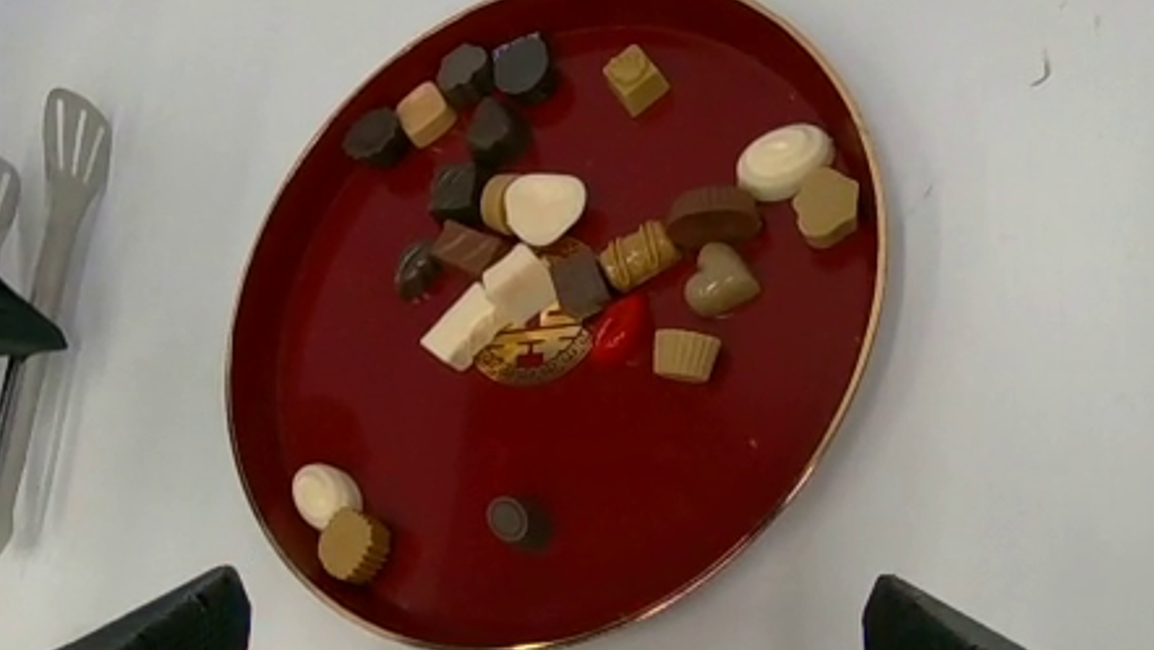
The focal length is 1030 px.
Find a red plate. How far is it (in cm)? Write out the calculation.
Location: (656, 473)
Edge pixels: (296, 572), (816, 52)
Size in the image = √((816 - 296)² + (572 - 52)²) = 735 px
Real size ≈ 29.6 cm
Depth = focal length · real size / size in the image = 1030 · 29.6 / 735 = 41.5 cm
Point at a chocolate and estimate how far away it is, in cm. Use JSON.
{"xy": [523, 63], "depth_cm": 46.5}
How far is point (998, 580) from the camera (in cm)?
33.9
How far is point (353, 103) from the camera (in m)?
0.49
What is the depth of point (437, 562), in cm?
43.1
